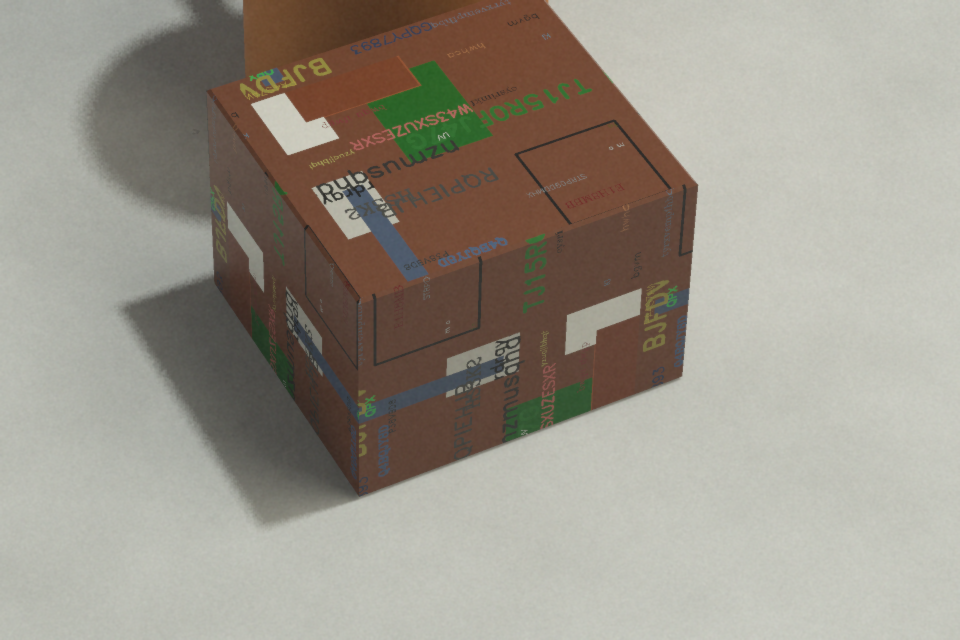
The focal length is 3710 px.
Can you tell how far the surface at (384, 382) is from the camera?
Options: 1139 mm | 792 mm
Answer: 792 mm
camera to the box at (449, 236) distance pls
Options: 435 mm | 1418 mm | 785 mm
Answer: 785 mm
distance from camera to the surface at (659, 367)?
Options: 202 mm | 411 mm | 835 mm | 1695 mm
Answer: 835 mm
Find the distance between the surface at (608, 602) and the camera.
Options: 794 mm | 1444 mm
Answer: 794 mm
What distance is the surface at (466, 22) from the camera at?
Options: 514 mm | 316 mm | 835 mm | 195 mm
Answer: 835 mm
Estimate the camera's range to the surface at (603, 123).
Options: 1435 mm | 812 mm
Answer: 812 mm
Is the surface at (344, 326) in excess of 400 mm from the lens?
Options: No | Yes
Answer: Yes
